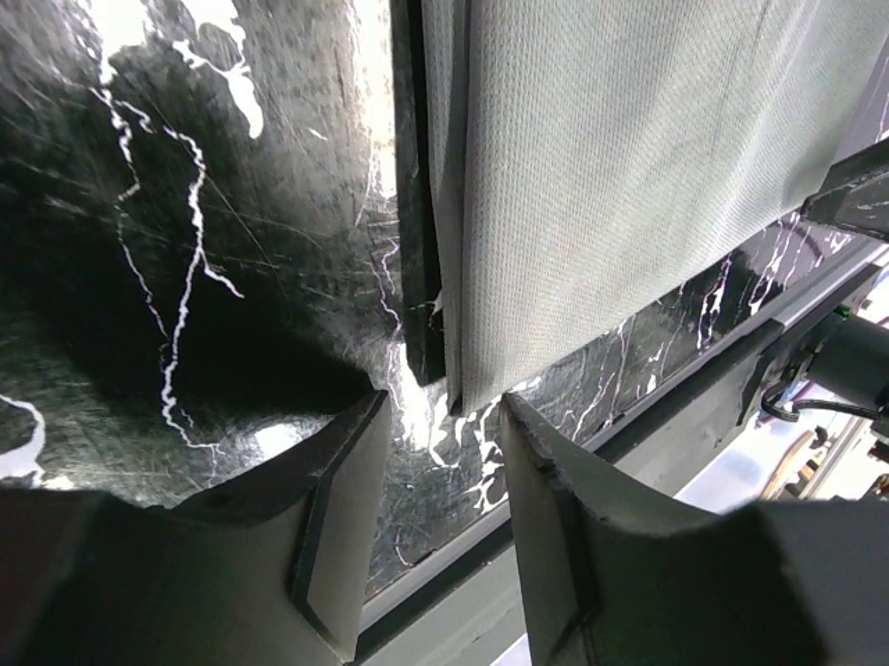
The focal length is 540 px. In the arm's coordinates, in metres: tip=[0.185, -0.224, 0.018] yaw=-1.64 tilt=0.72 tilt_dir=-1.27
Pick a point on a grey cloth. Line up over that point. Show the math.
Grey cloth: pixel (616, 142)
Where the gripper would land: (412, 384)
Gap right in the picture ≈ 0.051 m
Gap up in the picture ≈ 0.065 m
Picture right, in the arm's axes = (cos(yaw), sin(yaw)) = (cos(-1.64), sin(-1.64)) = (-0.069, -0.998)
Picture up, in the arm's axes = (-sin(yaw), cos(yaw)) = (0.998, -0.069)
Move = gap right · picture right + gap up · picture up = 0.051 · (-0.069, -0.998) + 0.065 · (0.998, -0.069) = (0.061, -0.055) m
New position = tip + move = (0.185, -0.224) + (0.061, -0.055) = (0.246, -0.279) m
Length of the move = √(0.061² + (-0.055)²) = 0.082 m
Lined up already (within 0.02 m)? 0.082 ≥ 0.02, so no
